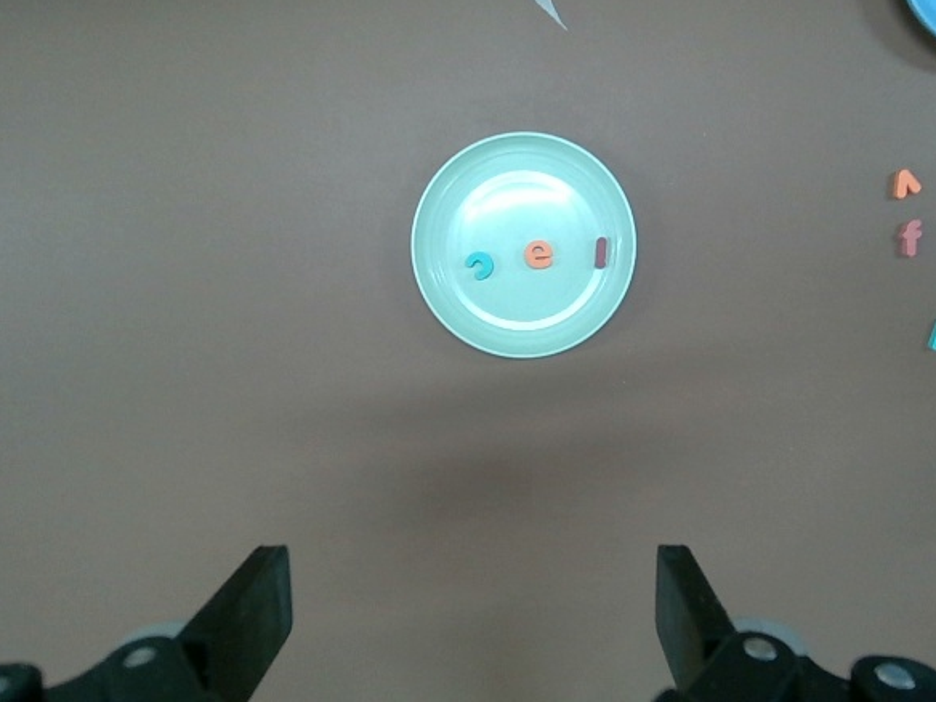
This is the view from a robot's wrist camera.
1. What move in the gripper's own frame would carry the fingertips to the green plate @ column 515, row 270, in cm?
right by 1.0 cm, then up by 7.6 cm, then forward by 40.9 cm
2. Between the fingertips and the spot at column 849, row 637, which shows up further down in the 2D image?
the spot at column 849, row 637
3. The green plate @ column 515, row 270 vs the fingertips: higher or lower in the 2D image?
higher
